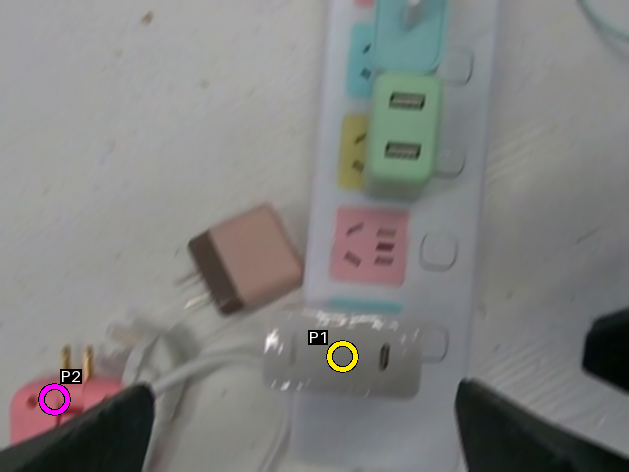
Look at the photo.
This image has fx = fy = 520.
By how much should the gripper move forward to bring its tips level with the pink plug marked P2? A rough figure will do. 6 centimeters.
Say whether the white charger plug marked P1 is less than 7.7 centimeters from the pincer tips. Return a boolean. True
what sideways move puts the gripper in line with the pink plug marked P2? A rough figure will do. Left by 13 centimeters.
